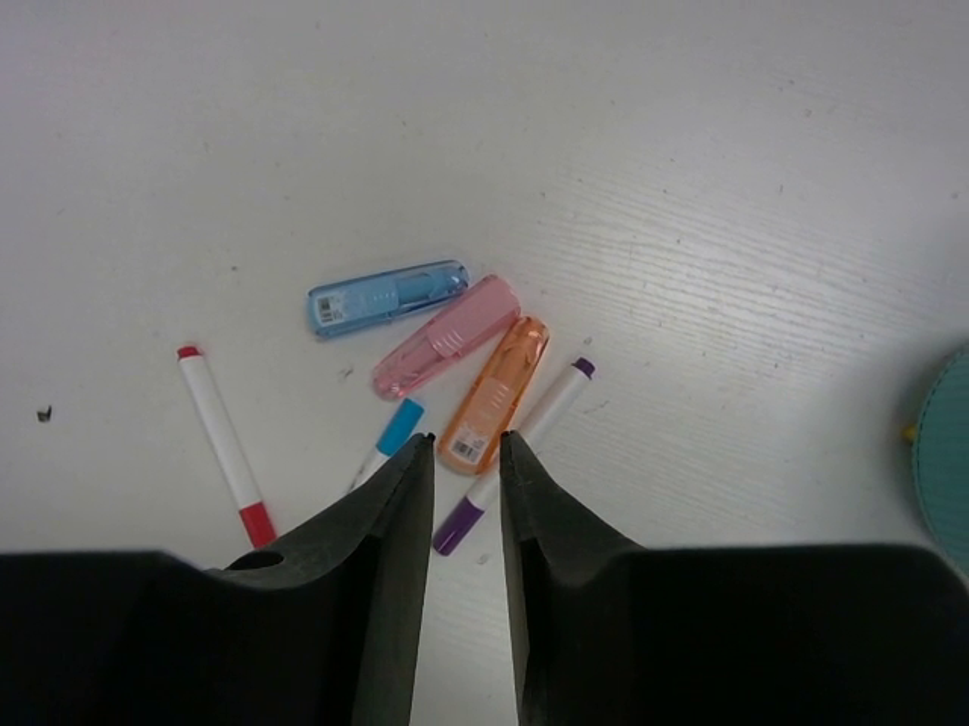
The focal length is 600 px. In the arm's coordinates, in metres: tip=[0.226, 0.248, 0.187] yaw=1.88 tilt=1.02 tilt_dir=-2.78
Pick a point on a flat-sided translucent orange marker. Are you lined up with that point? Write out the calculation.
Flat-sided translucent orange marker: pixel (470, 442)
Going straight down, the gripper lands at: (504, 451)
Error right in the picture: about -0.016 m
Error up in the picture: about 0.004 m
Picture right, in the arm's axes = (cos(yaw), sin(yaw)) = (cos(1.88), sin(1.88)) = (-0.304, 0.953)
Picture up, in the arm's axes = (-sin(yaw), cos(yaw)) = (-0.953, -0.304)
Move = error right * picture right + error up * picture up = -0.016 * (-0.304, 0.953) + 0.004 * (-0.953, -0.304) = (0.001, -0.016) m
Goal = tip + move = (0.226, 0.248) + (0.001, -0.016) = (0.227, 0.232) m
Distance to move = sqrt(0.001^2 + (-0.016)^2) = 0.016 m
Lined up (within 0.02 m)? 0.016 < 0.02, so yes
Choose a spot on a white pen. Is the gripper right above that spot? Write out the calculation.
White pen: pixel (573, 378)
Going straight down, the gripper lands at: (504, 451)
Error right in the picture: about 0.036 m
Error up in the picture: about 0.036 m
Picture right, in the arm's axes = (cos(yaw), sin(yaw)) = (cos(1.88), sin(1.88)) = (-0.304, 0.953)
Picture up, in the arm's axes = (-sin(yaw), cos(yaw)) = (-0.953, -0.304)
Move = error right * picture right + error up * picture up = 0.036 * (-0.304, 0.953) + 0.036 * (-0.953, -0.304) = (-0.045, 0.023) m
Goal = tip + move = (0.226, 0.248) + (-0.045, 0.023) = (0.181, 0.271) m
Distance to move = sqrt((-0.045)^2 + 0.023^2) = 0.051 m
Lined up (within 0.02 m)? 0.051 >= 0.02, so no
